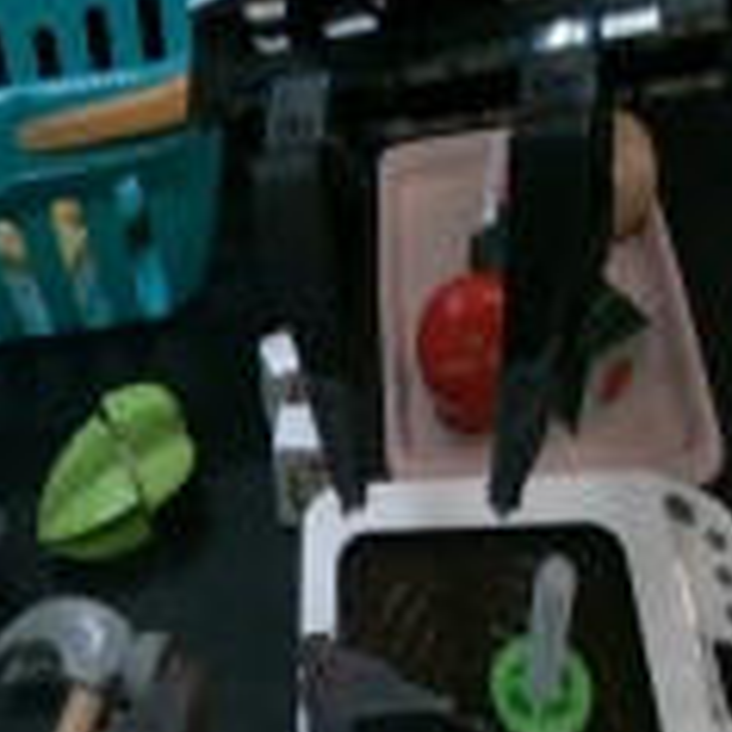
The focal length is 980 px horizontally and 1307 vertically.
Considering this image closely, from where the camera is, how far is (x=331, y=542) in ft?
1.302

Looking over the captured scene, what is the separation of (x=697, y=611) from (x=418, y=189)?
0.883ft

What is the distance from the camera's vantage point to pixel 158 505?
0.423 meters

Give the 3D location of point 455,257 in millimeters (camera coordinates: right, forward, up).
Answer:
(47, 546, 42)

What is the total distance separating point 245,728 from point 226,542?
3.04 inches

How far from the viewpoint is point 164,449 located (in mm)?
430

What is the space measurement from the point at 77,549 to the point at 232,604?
0.073 meters

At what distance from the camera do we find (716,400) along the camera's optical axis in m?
0.482

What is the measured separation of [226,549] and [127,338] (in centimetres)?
13.2

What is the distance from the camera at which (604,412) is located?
1.549 ft

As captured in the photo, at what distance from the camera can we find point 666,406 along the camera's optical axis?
18.94 inches

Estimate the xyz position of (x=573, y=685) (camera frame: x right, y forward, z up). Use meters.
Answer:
(0.071, 0.340, -0.083)

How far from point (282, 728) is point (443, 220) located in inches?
10.29

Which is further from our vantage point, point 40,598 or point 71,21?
point 71,21

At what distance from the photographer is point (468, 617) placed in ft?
1.234

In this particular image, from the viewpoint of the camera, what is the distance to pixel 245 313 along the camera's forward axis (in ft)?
1.747

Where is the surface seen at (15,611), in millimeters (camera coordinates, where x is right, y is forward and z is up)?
(-158, 418, -82)

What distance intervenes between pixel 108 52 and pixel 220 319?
176 millimetres

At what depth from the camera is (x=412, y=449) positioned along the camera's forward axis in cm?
46.6
